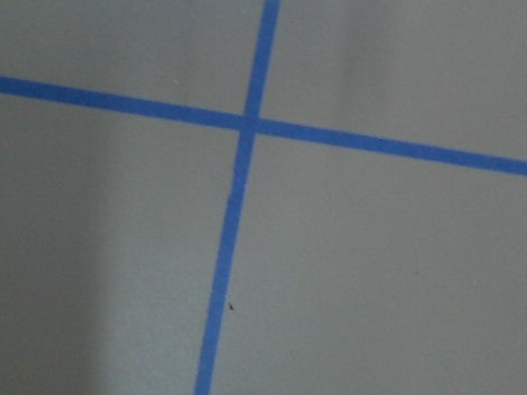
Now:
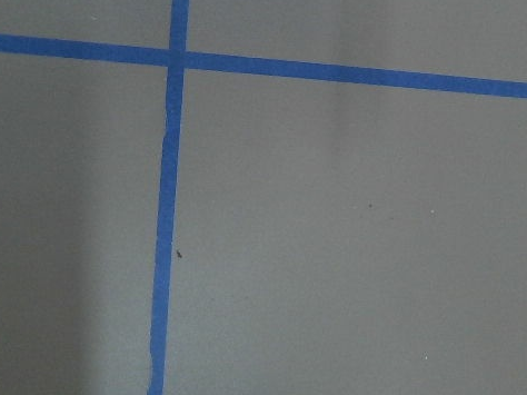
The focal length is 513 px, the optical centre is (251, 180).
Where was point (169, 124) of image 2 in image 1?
[235, 184]
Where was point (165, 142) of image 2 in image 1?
[229, 201]
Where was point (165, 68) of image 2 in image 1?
[237, 132]
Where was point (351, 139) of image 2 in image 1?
[403, 213]
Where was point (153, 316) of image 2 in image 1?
[201, 364]
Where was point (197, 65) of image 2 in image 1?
[267, 131]
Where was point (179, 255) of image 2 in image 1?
[231, 308]
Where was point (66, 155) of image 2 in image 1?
[136, 205]
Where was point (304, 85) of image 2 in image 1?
[364, 159]
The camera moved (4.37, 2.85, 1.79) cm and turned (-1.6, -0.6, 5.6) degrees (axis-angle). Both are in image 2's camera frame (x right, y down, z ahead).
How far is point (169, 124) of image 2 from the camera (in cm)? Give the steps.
Same point in image 1: (235, 184)
Lens distortion: small
With the camera's turn undone = (235, 184) rotated by (1.6, 0.6, -5.6) degrees = (240, 171)
Shift in x = 240 - 169 = 71 px
Pixels from centre = 240 - 251 = -11 px
Depth = (focal length * move right - pixels from centre * move ahead) / shift = (513 * 4.37 - (-11) * 1.79) / 71 = (2241.81 - (-19.69)) / 71 = 2261.5 / 71 = 31.9 cm
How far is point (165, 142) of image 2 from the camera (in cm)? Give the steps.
Same point in image 1: (229, 201)
Lens distortion: small
With the camera's turn undone = (229, 201) rotated by (1.6, 0.6, -5.6) degrees = (236, 188)
Shift in x = 236 - 165 = 71 px
Pixels from centre = 236 - 251 = -15 px
Depth = (focal length * move right - pixels from centre * move ahead) / shift = (513 * 4.37 - (-15) * 1.79) / 71 = (2241.81 - (-26.85)) / 71 = 2268.66 / 71 = 32.0 cm
